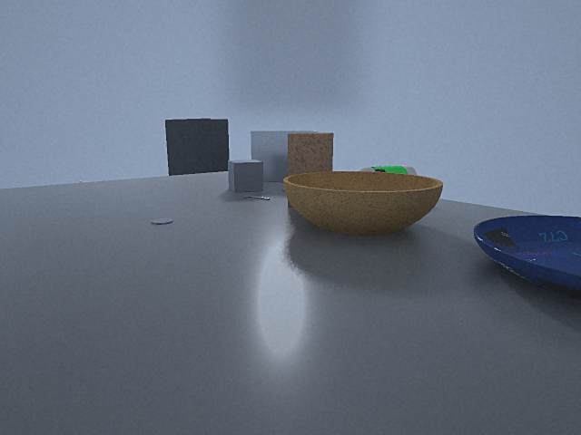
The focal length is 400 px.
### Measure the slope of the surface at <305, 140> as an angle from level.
90°

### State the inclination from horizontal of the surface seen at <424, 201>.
75°

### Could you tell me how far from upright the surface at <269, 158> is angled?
0°

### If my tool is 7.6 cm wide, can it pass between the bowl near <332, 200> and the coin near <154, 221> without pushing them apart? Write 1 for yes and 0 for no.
1

